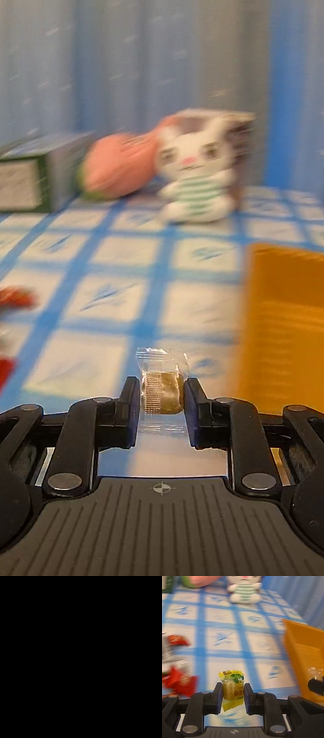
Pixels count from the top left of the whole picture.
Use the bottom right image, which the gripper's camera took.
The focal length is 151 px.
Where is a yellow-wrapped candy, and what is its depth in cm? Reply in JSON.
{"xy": [232, 689], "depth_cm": 14.8}
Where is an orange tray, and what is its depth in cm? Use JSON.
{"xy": [318, 651], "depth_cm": 47.8}
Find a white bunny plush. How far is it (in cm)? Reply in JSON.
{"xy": [245, 583], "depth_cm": 52.1}
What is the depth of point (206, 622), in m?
0.428
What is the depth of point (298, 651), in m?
0.330
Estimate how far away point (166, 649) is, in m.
0.292
